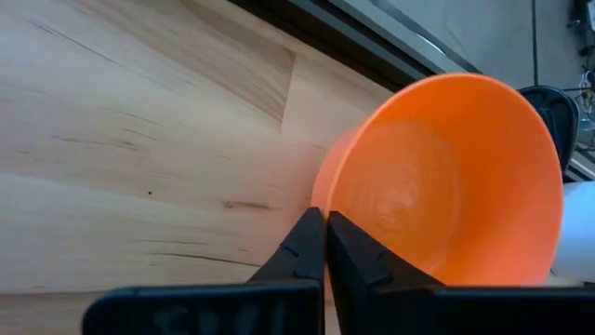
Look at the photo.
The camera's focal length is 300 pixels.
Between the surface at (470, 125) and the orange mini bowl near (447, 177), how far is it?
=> The distance of the orange mini bowl near (447, 177) from the surface at (470, 125) is about 1.2 inches.
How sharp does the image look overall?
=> The image looks slightly soft and blurry.
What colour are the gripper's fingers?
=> The gripper's fingers are black.
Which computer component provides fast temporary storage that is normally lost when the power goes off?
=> RAM
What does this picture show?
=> A black gripper is at the rim of an orange cup-like container above a light wooden surface, with a white object partly visible at the right edge.
